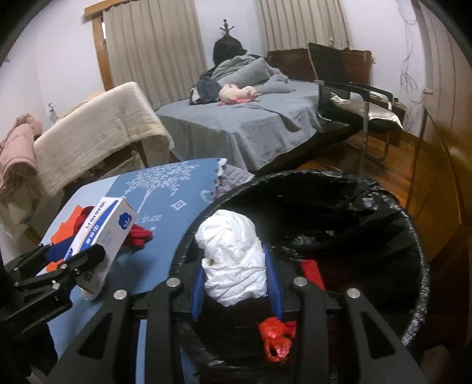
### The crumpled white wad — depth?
9.0 cm

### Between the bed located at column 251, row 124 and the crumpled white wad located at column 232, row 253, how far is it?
86.8 cm

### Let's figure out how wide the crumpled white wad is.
3.5 cm

